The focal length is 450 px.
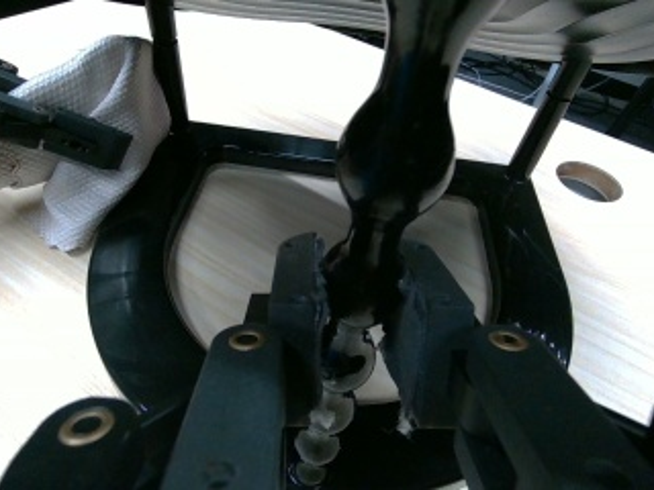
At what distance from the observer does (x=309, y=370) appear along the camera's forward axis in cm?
7.9

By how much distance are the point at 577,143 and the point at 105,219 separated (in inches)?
14.85

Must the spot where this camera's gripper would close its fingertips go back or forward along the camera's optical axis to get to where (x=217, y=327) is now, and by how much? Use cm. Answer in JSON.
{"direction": "forward", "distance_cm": 11.4}

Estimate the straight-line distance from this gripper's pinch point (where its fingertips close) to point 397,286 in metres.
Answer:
0.021

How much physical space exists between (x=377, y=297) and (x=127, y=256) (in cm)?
18.6

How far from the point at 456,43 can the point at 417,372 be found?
5.4cm

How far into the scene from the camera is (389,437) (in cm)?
18.5

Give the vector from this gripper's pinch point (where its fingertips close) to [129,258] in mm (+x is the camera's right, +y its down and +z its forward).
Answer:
(-111, 1, 123)

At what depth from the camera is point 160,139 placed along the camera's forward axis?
28.4cm

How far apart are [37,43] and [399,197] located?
0.476 metres

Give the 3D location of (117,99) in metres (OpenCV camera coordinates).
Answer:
(-0.114, -0.079, 0.236)

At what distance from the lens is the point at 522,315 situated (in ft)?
0.803

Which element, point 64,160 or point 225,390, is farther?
point 64,160

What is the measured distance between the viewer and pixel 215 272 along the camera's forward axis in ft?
0.821

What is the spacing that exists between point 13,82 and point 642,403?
0.356 meters

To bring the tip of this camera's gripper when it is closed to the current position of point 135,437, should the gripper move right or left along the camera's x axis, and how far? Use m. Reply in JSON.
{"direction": "left", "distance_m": 0.030}

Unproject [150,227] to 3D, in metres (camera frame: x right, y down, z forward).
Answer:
(-0.102, -0.010, 0.252)

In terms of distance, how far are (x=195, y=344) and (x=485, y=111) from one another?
13.22 inches

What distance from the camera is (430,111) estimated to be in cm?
6.7

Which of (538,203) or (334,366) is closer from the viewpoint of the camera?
(334,366)

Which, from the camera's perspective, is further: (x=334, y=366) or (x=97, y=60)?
(x=97, y=60)

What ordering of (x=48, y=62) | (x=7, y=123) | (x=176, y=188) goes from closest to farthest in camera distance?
1. (x=7, y=123)
2. (x=176, y=188)
3. (x=48, y=62)

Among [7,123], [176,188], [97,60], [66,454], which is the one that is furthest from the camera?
[176,188]

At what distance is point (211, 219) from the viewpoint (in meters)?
0.278

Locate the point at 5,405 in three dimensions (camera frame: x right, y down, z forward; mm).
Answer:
(-141, 70, 188)

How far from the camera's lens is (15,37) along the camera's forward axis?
0.411 meters

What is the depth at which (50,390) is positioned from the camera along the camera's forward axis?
0.195m
